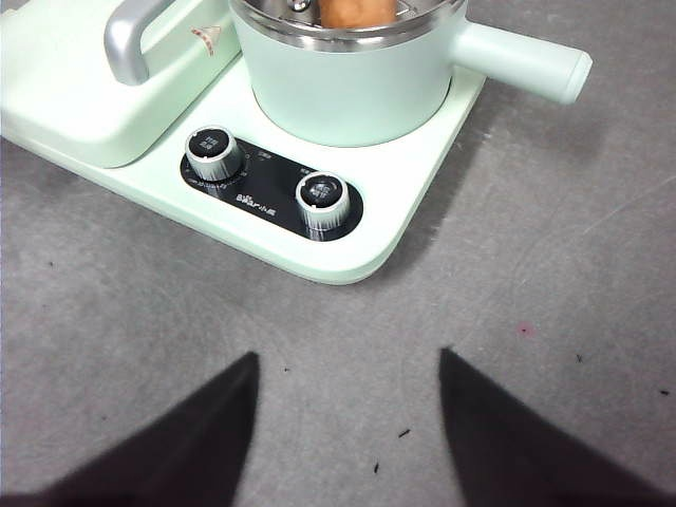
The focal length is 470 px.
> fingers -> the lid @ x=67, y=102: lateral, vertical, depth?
left 18.8 centimeters, up 4.9 centimeters, forward 23.2 centimeters
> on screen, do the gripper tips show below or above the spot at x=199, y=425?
above
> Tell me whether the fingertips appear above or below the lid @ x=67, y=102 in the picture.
below
